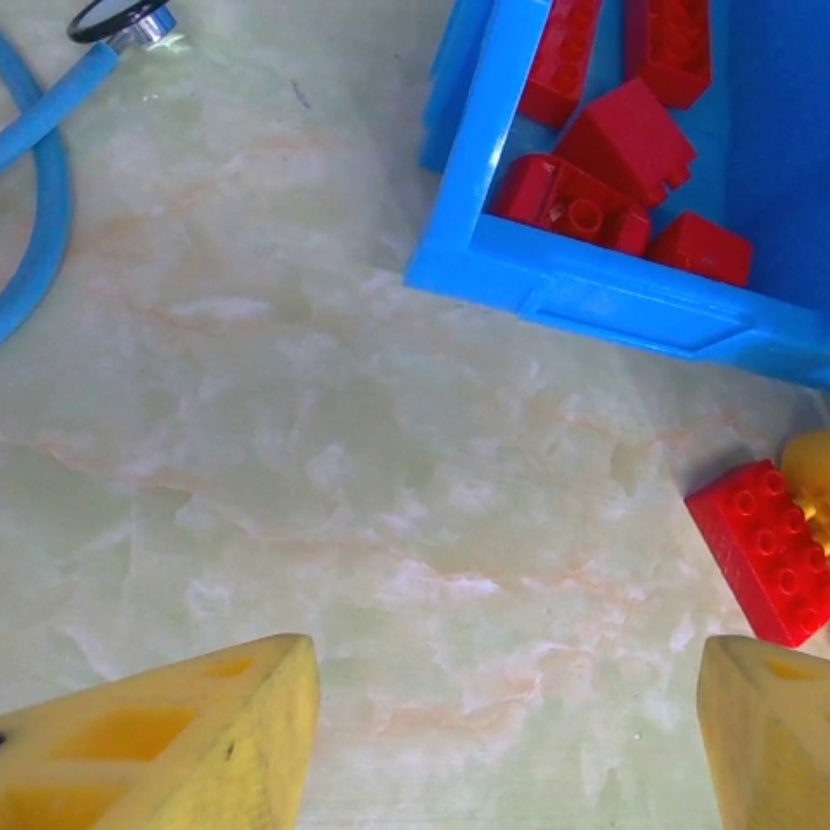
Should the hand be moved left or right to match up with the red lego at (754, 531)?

The red lego at (754, 531)? right.

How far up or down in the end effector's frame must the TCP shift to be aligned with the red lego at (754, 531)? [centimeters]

Move 8.6 centimeters down.

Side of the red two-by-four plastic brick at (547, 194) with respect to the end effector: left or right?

Right, no doubt.

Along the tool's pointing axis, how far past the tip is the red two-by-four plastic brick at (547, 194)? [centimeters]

18.7 centimeters along the approach axis.

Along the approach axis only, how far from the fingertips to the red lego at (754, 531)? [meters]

About 0.129 meters, forward only.

